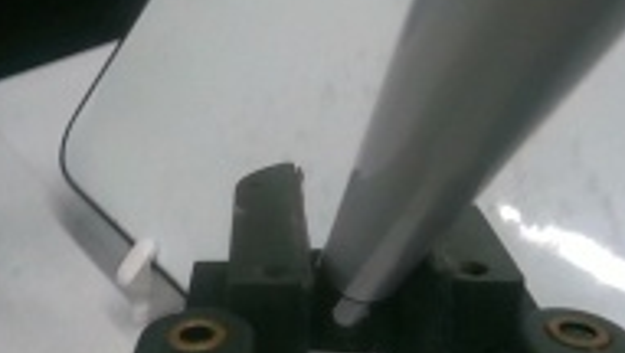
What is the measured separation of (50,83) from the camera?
0.55m

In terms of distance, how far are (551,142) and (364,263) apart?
0.15m

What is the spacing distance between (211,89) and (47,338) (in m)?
0.13

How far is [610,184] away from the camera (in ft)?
0.67

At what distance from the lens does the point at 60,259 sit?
359 millimetres

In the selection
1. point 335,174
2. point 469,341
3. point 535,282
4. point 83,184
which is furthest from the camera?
point 83,184

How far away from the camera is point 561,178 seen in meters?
0.21

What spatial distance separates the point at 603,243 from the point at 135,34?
271mm

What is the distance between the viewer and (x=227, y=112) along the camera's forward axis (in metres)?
0.31

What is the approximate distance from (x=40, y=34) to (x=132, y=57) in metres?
0.29

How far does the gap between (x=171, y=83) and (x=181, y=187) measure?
6.2cm

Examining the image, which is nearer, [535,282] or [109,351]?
[535,282]

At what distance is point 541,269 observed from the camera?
205 millimetres

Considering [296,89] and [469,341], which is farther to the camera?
[296,89]

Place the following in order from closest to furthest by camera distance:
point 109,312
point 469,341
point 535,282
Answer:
point 469,341 < point 535,282 < point 109,312

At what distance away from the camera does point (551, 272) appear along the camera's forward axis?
0.667ft

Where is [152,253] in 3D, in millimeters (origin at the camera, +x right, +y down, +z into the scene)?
(-69, 33, 300)

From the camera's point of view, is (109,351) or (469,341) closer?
(469,341)

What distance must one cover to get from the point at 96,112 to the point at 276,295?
1.056 ft

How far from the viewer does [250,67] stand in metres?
0.32

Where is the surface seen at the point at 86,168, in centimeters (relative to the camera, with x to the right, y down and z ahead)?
(-11.7, -0.4, 36.1)

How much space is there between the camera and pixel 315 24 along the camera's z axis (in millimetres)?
301

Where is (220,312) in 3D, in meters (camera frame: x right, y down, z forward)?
(-0.010, 0.014, 0.075)
